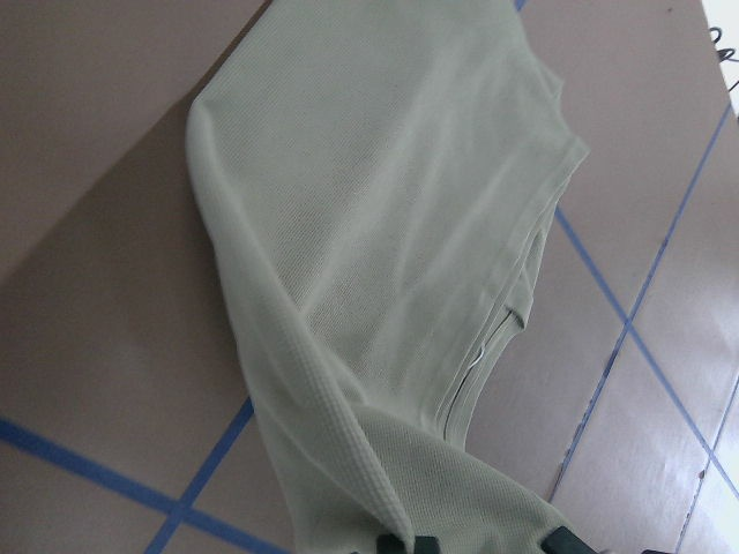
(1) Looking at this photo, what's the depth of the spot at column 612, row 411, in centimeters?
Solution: Approximately 66.0 centimeters.
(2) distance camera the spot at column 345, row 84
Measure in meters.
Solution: 0.387 meters from the camera.
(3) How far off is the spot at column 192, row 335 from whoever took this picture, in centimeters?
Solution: The depth is 33.1 centimeters.
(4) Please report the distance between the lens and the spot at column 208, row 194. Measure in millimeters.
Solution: It's about 325 millimeters away.
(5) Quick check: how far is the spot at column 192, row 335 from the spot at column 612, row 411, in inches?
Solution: About 21.2 inches, straight-line.
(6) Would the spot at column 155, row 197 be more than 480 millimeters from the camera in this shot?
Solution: no
